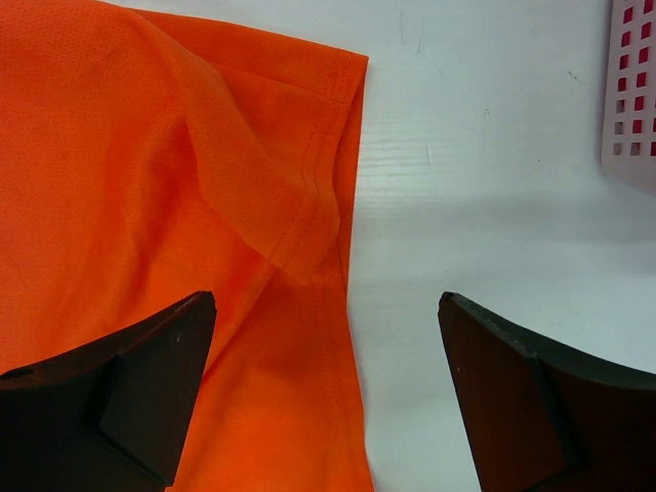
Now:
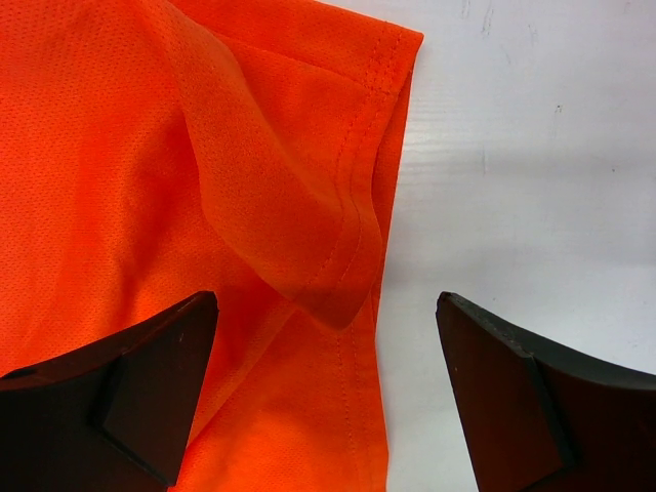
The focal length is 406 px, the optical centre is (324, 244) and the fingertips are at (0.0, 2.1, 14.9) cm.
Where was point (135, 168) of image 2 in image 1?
[149, 162]
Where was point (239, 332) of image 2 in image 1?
[231, 291]
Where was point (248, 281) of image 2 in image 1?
[238, 252]
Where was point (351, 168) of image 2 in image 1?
[315, 160]
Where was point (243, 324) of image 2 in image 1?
[234, 285]
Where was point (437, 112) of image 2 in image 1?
[386, 117]
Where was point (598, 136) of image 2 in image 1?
[521, 133]
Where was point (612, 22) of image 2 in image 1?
[523, 42]
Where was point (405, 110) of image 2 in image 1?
[359, 115]
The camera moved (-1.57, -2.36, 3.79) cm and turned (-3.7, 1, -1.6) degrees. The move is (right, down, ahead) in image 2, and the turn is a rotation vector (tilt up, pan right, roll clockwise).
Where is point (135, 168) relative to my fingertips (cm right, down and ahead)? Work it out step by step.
Same point in image 1: (149, 162)
Lens distortion: small
With the camera's turn undone = (149, 162) rotated by (3.7, -1, 1.6) degrees = (140, 128)
Disparity in y = 128 - 168 = -40 px
Pixels from centre = 128 - 244 = -116 px
Depth = (focal length * move down - pixels from centre * move ahead) / disparity = (406 * (-2.36) - (-116) * 3.79) / (-40) = (-958.16 - (-439.64)) / (-40) = -518.52 / (-40) = 13.0 cm
Right of the camera = (x - centre x) * depth / focal length = (135 - 324) * 13.0 / 406 = -6.1 cm
Down from the camera = (y - centre y) * depth / focal length = (168 - 244) * 13.0 / 406 = -2.4 cm
From the fingertips = (right, down, depth) - fingertips = (-6.1, -2.4, 13.0) - (0.0, 2.1, 14.9) = (-6.1, -4.5, -1.9) cm
Is that point where the fingertips would close? no
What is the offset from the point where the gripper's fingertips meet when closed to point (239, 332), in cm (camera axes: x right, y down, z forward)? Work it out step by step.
Same point in image 1: (231, 291)
Lens distortion: small
With the camera's turn undone = (231, 291) rotated by (3.7, -1, 1.6) degrees = (223, 262)
Disparity in y = 262 - 332 = -70 px
Pixels from centre = 262 - 244 = 18 px
Depth = (focal length * move down - pixels from centre * move ahead) / disparity = (406 * (-2.36) - 18 * 3.79) / (-70) = (-958.16 - 68.22) / (-70) = -1026.38 / (-70) = 14.7 cm
Right of the camera = (x - centre x) * depth / focal length = (239 - 324) * 14.7 / 406 = -3.1 cm
Down from the camera = (y - centre y) * depth / focal length = (332 - 244) * 14.7 / 406 = 3.2 cm
From the fingertips = (right, down, depth) - fingertips = (-3.1, 3.2, 14.7) - (0.0, 2.1, 14.9) = (-3.1, 1.1, -0.2) cm
Is that point where the fingertips would close? maybe
